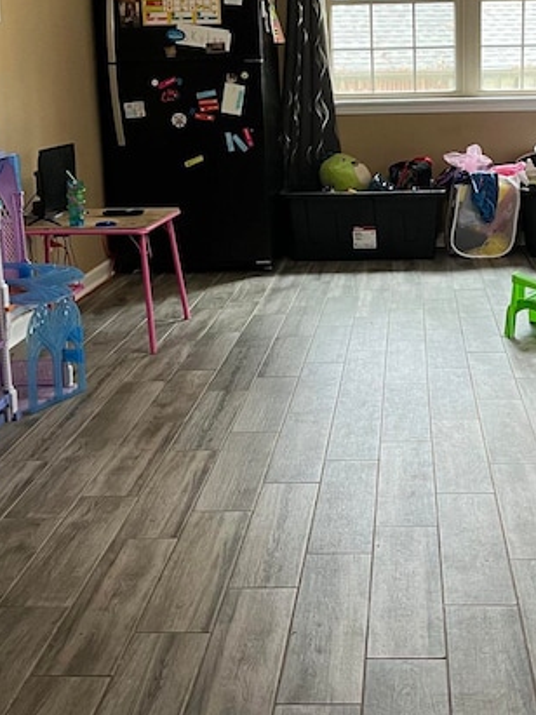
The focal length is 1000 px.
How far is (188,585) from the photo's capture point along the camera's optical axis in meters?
2.49

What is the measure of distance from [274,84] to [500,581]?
4.33m

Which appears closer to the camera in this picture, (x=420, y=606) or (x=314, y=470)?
(x=420, y=606)

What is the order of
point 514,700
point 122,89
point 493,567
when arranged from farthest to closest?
point 122,89
point 493,567
point 514,700

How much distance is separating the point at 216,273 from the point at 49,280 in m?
2.15

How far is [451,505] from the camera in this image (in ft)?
9.16

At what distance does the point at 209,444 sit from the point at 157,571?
32.5 inches

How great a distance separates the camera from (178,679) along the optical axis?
2131 millimetres

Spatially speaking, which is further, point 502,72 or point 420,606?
point 502,72

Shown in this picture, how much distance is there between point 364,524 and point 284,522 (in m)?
0.22

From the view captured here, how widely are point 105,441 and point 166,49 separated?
9.66 feet

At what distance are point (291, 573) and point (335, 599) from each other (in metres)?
0.17

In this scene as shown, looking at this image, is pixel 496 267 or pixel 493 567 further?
pixel 496 267

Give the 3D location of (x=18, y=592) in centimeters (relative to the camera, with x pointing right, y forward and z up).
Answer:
(-58, 252, -55)

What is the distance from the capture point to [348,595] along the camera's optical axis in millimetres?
2382

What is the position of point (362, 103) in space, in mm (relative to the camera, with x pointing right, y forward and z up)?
(618, 6379, 1666)

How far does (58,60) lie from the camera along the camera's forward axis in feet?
16.8

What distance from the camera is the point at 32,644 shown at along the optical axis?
2.29 m

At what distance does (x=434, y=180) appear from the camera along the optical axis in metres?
6.15

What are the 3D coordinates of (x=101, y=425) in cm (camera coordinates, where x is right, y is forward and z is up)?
(-57, 359, -23)

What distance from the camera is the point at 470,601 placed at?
2320 mm

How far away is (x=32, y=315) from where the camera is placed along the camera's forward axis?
369cm

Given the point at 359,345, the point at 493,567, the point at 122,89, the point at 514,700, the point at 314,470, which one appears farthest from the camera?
the point at 122,89
